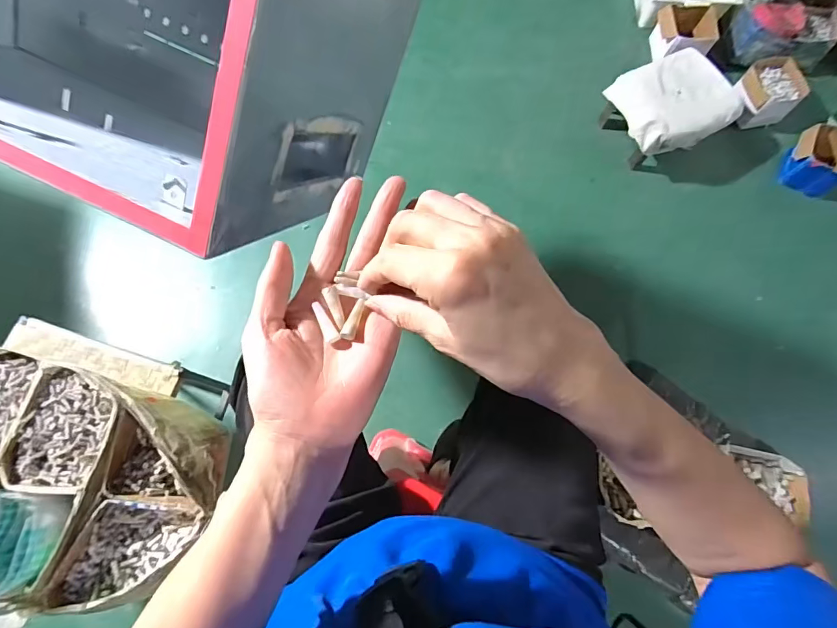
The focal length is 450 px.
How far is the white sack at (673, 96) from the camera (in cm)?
121.0
